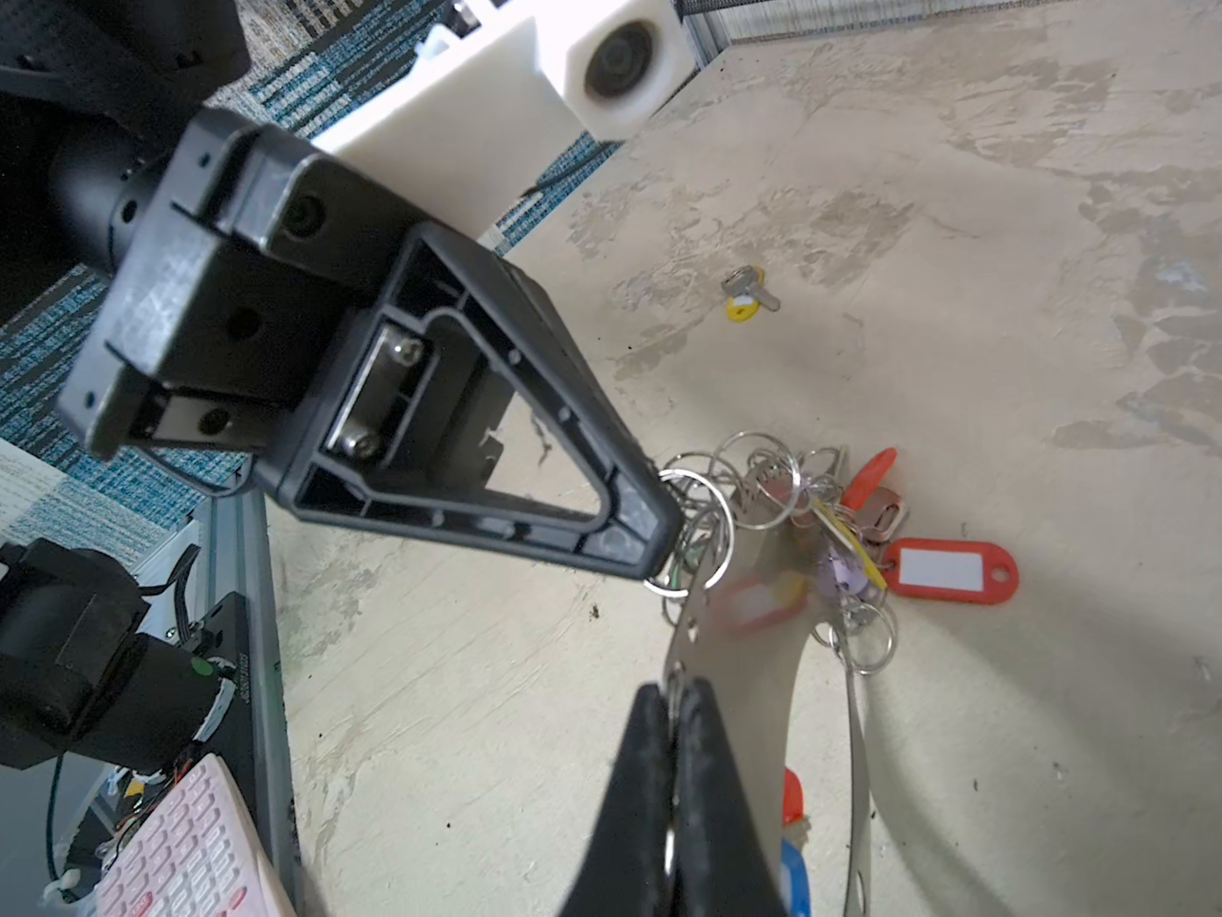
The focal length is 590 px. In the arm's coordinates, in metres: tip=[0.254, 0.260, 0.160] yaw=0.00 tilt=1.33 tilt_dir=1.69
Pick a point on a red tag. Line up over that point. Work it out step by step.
Red tag: at (950, 569)
Going straight down, the gripper lands at: (883, 892)
Offset right in the picture: about 0.052 m
Offset up in the picture: about 0.088 m
Picture right, in the arm's axes = (cos(yaw), sin(yaw)) = (cos(0.00), sin(0.00)) = (1.000, 0.000)
Picture up, in the arm's axes = (-sin(yaw), cos(yaw)) = (0.000, 1.000)
Move = offset right * picture right + offset up * picture up = 0.052 * (1.000, 0.000) + 0.088 * (0.000, 1.000) = (0.052, 0.088) m
Target = tip + move = (0.254, 0.260) + (0.052, 0.088) = (0.306, 0.348) m
Length of the move = sqrt(0.052^2 + 0.088^2) = 0.102 m
Lined up before moving (within 0.02 m)? 0.102 >= 0.02, so no
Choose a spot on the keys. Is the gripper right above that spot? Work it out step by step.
Keys: at (751, 297)
Going straight down, the gripper lands at: (883, 892)
Offset right in the picture: about -0.004 m
Offset up in the picture: about 0.294 m
Picture right, in the arm's axes = (cos(yaw), sin(yaw)) = (cos(0.00), sin(0.00)) = (1.000, 0.000)
Picture up, in the arm's axes = (-sin(yaw), cos(yaw)) = (0.000, 1.000)
Move = offset right * picture right + offset up * picture up = -0.004 * (1.000, 0.000) + 0.294 * (0.000, 1.000) = (-0.004, 0.294) m
Target = tip + move = (0.254, 0.260) + (-0.004, 0.294) = (0.250, 0.554) m
Length of the move = sqrt((-0.004)^2 + 0.294^2) = 0.294 m
Lined up (within 0.02 m)? 0.294 >= 0.02, so no
